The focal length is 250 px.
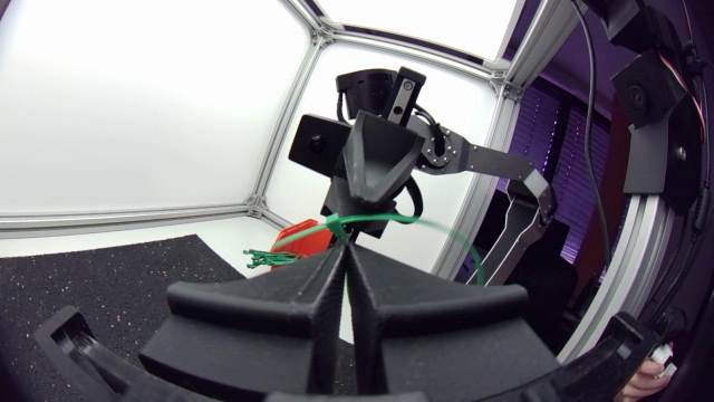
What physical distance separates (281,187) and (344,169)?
2.609 ft

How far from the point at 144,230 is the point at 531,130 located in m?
3.042

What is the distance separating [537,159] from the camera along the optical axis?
2099 mm

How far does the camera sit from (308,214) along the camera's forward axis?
35.91 inches

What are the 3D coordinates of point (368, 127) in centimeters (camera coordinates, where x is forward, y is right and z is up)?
(16.4, 1.5, 3.6)

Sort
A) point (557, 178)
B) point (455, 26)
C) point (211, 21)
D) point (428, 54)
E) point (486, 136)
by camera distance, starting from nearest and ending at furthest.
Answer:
point (211, 21) → point (455, 26) → point (486, 136) → point (428, 54) → point (557, 178)

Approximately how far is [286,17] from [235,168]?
0.556 metres

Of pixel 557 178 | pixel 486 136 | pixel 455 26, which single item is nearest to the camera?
pixel 455 26

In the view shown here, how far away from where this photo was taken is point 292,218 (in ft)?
3.064

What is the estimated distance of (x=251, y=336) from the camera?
37 mm

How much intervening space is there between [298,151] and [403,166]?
0.100 meters

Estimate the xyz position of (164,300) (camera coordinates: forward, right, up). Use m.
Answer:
(0.320, -0.317, -0.206)

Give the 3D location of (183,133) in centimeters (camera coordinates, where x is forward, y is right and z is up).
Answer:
(57.8, -44.4, 13.3)

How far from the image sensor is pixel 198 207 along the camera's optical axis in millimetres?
703

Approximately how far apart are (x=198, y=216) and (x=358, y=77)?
2.245 ft

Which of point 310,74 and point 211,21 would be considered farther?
point 310,74

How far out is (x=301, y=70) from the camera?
2.965 ft

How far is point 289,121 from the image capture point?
3.068ft

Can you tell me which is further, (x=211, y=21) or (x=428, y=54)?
(x=428, y=54)

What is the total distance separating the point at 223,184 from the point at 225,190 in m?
0.029

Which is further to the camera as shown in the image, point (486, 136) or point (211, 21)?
point (486, 136)

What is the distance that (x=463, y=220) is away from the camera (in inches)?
27.30

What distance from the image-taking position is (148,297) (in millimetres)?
303
